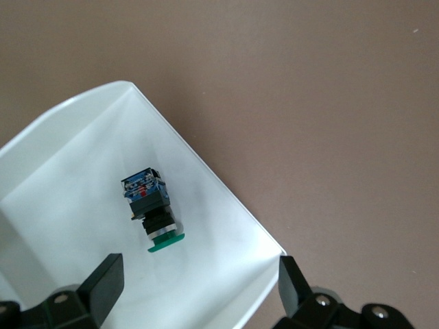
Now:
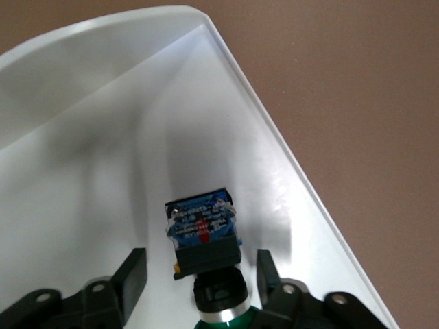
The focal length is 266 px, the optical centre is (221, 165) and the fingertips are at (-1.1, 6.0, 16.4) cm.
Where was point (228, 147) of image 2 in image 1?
[155, 148]
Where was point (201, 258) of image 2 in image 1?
[143, 204]
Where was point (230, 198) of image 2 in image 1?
[154, 171]
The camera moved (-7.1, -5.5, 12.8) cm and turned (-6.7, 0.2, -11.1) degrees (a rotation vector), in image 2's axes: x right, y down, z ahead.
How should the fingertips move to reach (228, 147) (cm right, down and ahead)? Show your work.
In image 1: (155, 148)
Lens distortion: small
Without the rotation = (155, 148) rotated by (6.7, -0.2, 11.1) degrees = (161, 104)
Parallax in x = 161 − 228 = -67 px
Pixels from centre = 161 − 221 = -60 px
Depth = (focal length × move right − pixels from centre × move ahead) ÷ parallax = (266 × (-7.1) − (-60) × 12.8) ÷ (-67) = (-1888.6 − (-768)) ÷ (-67) = -1120.6 ÷ (-67) = 16.7 cm
Right of the camera = (x − centre x) × depth ÷ focal length = (228 − 221) × 16.7 ÷ 266 = 0.4 cm
Down from the camera = (y − centre y) × depth ÷ focal length = (147 − 165) × 16.7 ÷ 266 = -1.1 cm
Offset = (right, down, depth) − fingertips = (0.4, -1.1, 16.7) − (-1.1, 6.0, 16.4) = (1.5, -7.1, 0.3) cm
Would closing now pinch that exact spot? no
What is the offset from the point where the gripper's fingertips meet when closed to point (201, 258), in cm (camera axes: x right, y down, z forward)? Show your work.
In image 1: (143, 204)
Lens distortion: small
Without the rotation = (143, 204) rotated by (6.7, -0.2, 11.1) degrees = (140, 157)
Parallax in y = 157 − 258 = -101 px
Pixels from centre = 157 − 165 = -8 px
Depth = (focal length × move down − pixels from centre × move ahead) ÷ parallax = (266 × (-5.5) − (-8) × 12.8) ÷ (-101) = (-1463 − (-102.4)) ÷ (-101) = -1360.6 ÷ (-101) = 13.5 cm
Right of the camera = (x − centre x) × depth ÷ focal length = (201 − 221) × 13.5 ÷ 266 = -1.0 cm
Down from the camera = (y − centre y) × depth ÷ focal length = (258 − 165) × 13.5 ÷ 266 = 4.7 cm
Offset = (right, down, depth) − fingertips = (-1.0, 4.7, 13.5) − (-1.1, 6.0, 16.4) = (0.1, -1.3, -2.9) cm
Would closing now pinch that exact spot? maybe
